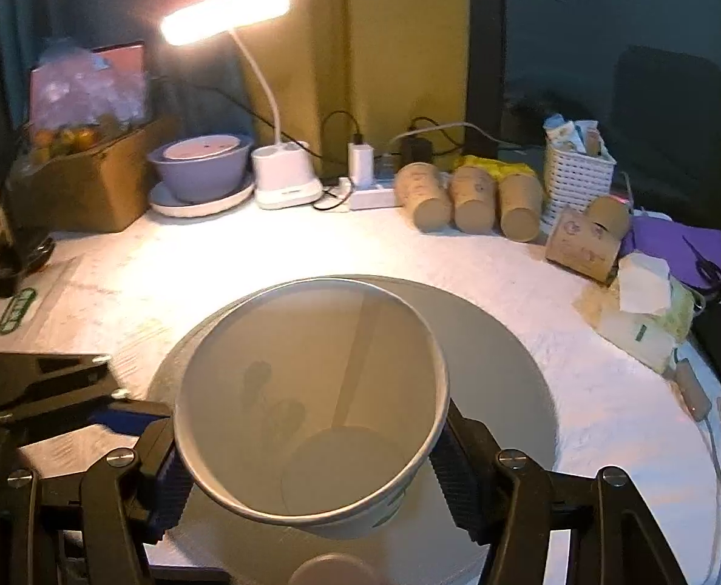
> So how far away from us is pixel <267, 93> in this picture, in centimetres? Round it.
47 centimetres
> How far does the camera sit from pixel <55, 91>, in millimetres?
383 millimetres
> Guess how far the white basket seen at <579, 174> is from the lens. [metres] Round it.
0.45 metres
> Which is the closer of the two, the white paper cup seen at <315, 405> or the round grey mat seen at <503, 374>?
the white paper cup
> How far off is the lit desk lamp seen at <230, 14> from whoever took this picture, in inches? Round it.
13 inches
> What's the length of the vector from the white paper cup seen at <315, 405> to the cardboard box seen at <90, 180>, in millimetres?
506 millimetres
